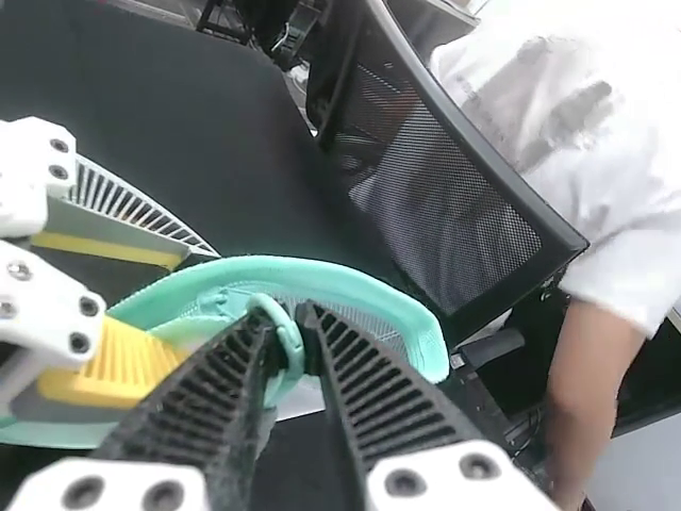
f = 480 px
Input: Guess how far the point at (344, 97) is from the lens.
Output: About 77.8 cm.
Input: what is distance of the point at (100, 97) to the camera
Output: Close to 48.6 cm.
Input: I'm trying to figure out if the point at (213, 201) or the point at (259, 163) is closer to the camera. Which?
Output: The point at (213, 201), it seems.
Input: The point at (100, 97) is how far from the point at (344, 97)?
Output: Around 39.5 cm, point to point.
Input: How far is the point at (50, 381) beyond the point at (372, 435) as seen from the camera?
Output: Looks like 2.7 cm.
